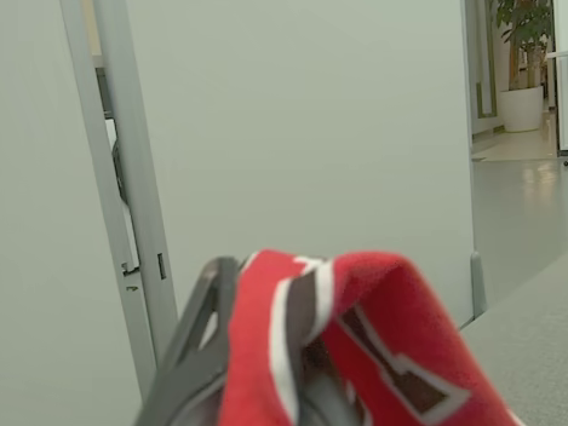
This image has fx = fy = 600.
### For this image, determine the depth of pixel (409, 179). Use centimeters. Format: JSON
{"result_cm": 124.4}

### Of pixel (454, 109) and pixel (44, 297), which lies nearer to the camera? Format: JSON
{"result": "pixel (44, 297)"}

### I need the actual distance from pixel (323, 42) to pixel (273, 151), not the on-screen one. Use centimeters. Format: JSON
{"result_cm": 22.5}

